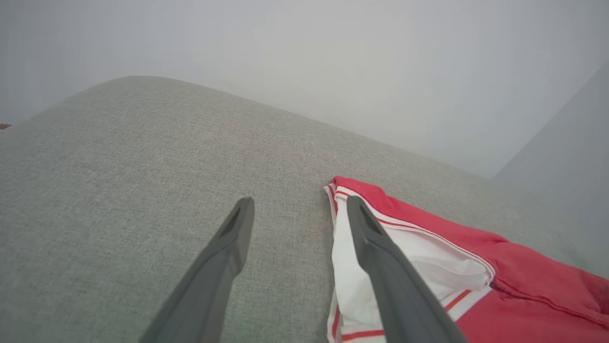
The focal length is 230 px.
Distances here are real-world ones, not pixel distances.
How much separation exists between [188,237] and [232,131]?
0.145 meters

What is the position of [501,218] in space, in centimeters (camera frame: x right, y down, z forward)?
(24.7, 6.8, 28.4)

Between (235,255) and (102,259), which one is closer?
(235,255)

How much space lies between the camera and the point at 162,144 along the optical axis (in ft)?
0.774

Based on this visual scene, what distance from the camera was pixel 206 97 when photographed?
0.333 metres

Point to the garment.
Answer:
(523, 276)

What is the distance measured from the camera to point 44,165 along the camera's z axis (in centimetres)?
18.6

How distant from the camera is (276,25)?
0.485m

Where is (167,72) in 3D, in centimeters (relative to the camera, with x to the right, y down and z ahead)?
(-31.6, -21.3, 53.3)

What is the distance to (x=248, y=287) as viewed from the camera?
6.30 inches

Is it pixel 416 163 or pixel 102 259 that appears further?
pixel 416 163

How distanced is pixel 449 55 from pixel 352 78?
0.225 meters

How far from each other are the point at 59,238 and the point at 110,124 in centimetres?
13.8

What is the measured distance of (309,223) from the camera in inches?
8.15

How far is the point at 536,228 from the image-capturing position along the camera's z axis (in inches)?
11.51

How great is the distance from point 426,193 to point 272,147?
0.193 meters

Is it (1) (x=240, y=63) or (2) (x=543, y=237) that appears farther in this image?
(1) (x=240, y=63)

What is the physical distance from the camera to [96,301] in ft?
0.432
